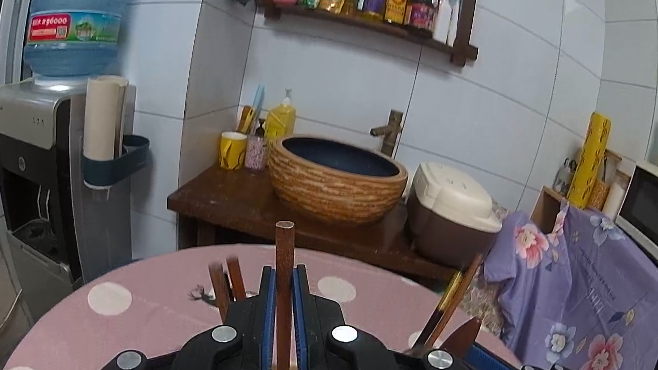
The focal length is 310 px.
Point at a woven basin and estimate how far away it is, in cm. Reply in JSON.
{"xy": [329, 179], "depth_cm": 67.6}
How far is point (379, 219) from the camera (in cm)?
78.5
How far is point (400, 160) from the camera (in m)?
1.06
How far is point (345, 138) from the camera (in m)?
1.07
